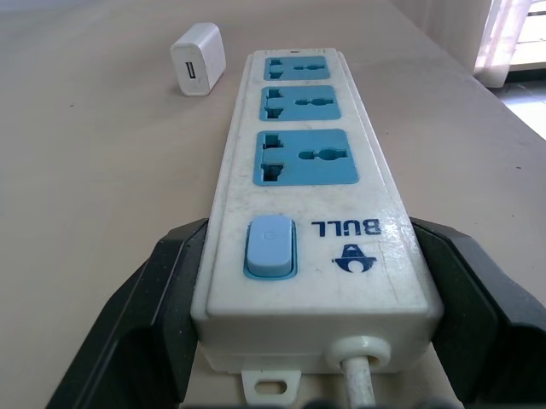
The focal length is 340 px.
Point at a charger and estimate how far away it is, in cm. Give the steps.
Location: (199, 70)
Edge pixels: (191, 26), (206, 95)
Span in pixels = sqrt((206 - 191)^2 + (95 - 26)^2) = 71 px
Physical span ≈ 4.8 cm
Distance from the camera = focal length * physical span / span in pixels = 340 * 4.8 / 71 = 23.0 cm
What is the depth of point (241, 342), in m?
0.078
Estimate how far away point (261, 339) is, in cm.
7.7
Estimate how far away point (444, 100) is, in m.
0.201
